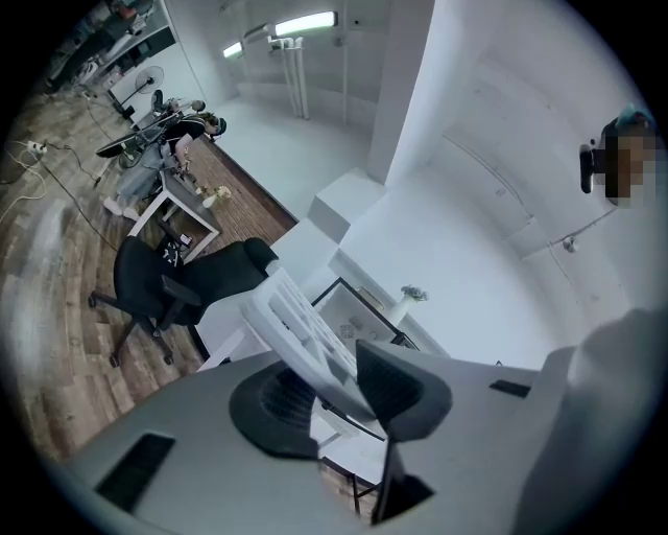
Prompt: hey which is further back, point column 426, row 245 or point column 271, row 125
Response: point column 271, row 125

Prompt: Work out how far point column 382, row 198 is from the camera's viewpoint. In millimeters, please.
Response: 1182

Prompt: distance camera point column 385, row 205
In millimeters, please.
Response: 1348

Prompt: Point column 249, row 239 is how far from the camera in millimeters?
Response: 1102

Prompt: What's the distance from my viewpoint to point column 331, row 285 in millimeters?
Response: 772

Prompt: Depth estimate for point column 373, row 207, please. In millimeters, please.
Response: 1160

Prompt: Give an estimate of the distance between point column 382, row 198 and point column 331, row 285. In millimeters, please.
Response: 860

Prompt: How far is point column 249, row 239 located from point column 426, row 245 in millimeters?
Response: 1444

